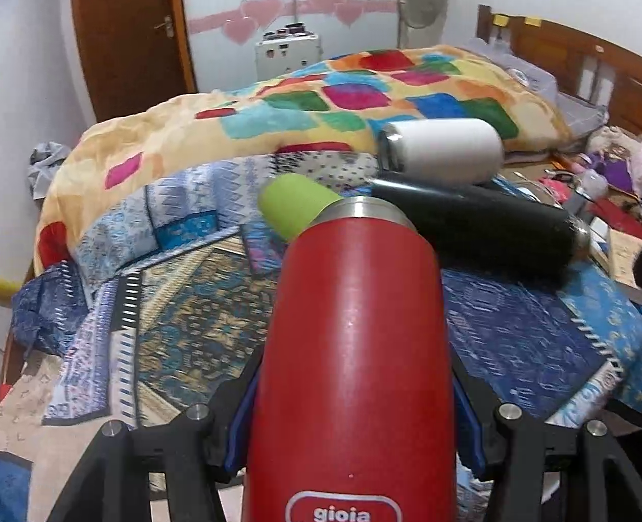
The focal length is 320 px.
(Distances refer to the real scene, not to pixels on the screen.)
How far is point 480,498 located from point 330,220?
0.176 meters

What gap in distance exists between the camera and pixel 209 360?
0.733 feet

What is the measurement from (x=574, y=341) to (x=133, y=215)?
59.4 centimetres

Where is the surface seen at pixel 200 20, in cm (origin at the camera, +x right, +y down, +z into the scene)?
(-78.5, -146.5, 139.8)

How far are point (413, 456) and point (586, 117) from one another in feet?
4.423

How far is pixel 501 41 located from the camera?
3.607 ft

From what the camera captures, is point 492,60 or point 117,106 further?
point 117,106

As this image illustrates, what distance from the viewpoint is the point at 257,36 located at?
1.591 meters

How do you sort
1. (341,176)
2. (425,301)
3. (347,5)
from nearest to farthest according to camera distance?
(425,301), (341,176), (347,5)

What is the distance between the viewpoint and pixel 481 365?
189 mm

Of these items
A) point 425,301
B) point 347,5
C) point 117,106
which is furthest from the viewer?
point 117,106

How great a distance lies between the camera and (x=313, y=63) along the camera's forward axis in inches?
58.55

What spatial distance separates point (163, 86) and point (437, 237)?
8.705 ft

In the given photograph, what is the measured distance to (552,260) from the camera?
0.214 metres

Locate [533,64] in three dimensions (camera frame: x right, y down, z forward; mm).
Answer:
(944, -931, 982)

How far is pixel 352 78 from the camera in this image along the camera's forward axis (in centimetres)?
78.6

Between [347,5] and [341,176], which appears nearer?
[341,176]

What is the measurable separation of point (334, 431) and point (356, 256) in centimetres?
4.8

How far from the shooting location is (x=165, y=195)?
0.452 m

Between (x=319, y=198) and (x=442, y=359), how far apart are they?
0.195m

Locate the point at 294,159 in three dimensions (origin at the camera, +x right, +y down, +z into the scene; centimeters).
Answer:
(-4.8, -17.6, 52.6)

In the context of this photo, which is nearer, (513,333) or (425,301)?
(425,301)

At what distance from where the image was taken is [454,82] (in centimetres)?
77.4
